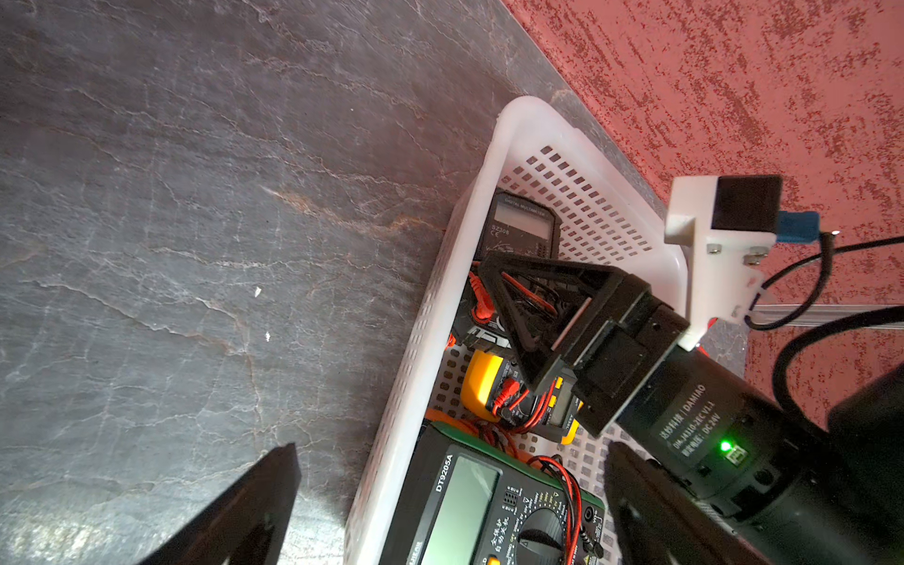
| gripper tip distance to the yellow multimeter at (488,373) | 6.3 in |
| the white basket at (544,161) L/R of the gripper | right |
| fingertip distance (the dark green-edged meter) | 5.3 in |
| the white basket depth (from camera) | 9.8 in |
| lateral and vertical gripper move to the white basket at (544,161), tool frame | right 3.0 in, up 2.1 in |
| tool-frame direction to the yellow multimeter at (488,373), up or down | down |
